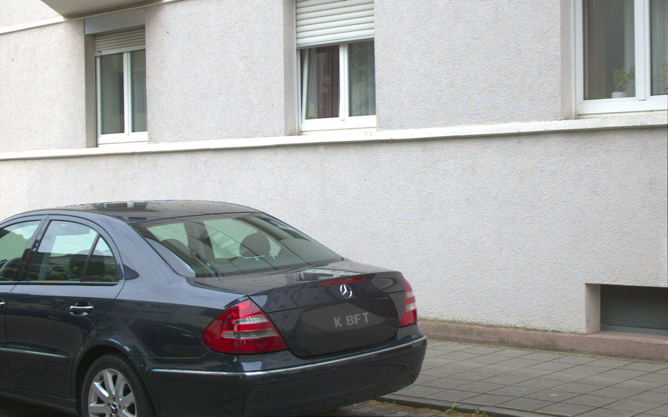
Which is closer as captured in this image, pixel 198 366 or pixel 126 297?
pixel 198 366

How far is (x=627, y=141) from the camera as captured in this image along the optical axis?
9095 millimetres

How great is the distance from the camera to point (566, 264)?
9.53 metres

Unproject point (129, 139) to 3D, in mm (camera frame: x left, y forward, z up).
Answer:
(2351, 13842, 752)

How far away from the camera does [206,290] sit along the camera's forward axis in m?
6.56

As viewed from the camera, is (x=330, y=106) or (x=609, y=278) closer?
(x=609, y=278)

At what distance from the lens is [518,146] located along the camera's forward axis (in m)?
9.81

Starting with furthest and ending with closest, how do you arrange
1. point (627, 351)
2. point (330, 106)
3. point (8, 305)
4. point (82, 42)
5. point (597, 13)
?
point (82, 42)
point (330, 106)
point (597, 13)
point (627, 351)
point (8, 305)

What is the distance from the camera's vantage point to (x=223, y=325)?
248 inches

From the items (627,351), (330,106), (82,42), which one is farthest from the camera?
(82,42)

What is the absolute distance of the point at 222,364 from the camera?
20.5ft

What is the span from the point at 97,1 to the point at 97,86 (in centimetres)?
132

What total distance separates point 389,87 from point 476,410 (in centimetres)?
384

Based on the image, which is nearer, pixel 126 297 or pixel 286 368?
pixel 286 368

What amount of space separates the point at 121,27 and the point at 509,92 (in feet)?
18.1

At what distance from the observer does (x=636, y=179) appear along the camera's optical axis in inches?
357

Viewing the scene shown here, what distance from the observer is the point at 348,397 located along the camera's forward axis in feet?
21.5

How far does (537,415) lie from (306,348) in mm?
1834

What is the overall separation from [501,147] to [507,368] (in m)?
1.85

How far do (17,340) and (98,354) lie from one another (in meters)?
0.71

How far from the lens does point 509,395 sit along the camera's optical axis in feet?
27.0

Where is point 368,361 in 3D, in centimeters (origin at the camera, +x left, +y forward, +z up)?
(-21, 673, -89)

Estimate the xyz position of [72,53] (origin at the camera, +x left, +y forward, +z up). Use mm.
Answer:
(3116, 14338, 1802)
